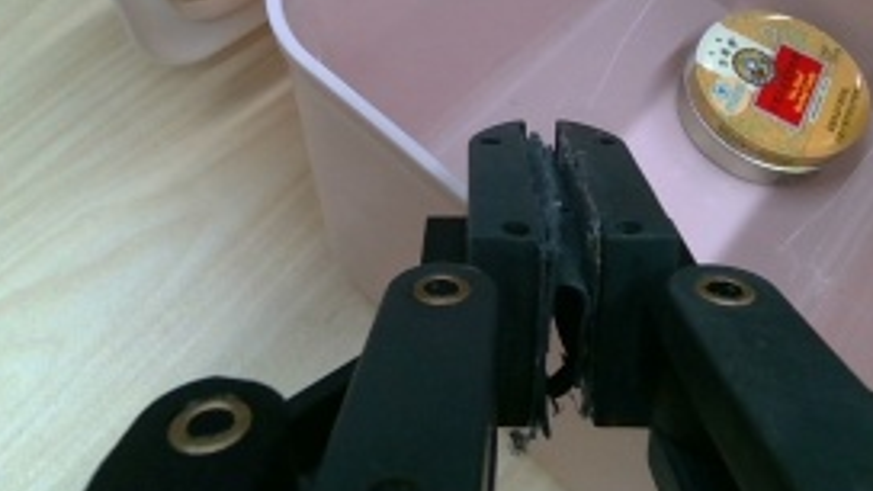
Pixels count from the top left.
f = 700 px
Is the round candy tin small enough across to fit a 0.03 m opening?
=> no
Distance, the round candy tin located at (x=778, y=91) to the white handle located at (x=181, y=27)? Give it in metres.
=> roughly 0.218 m
